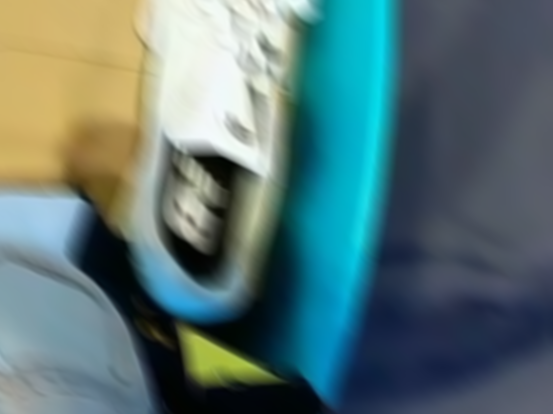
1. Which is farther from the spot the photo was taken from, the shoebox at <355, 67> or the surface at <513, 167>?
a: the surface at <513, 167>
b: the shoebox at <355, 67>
a
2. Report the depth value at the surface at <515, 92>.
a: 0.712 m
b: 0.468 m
b
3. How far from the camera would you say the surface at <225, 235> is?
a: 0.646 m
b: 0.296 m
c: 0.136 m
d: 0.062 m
b
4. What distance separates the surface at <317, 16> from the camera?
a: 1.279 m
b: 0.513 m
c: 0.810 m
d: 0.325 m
d
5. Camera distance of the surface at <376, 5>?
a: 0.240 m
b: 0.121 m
a
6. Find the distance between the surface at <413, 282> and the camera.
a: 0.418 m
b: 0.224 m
a
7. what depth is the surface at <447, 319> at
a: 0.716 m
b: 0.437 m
b
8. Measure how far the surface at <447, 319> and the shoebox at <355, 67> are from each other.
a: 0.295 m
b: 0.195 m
a
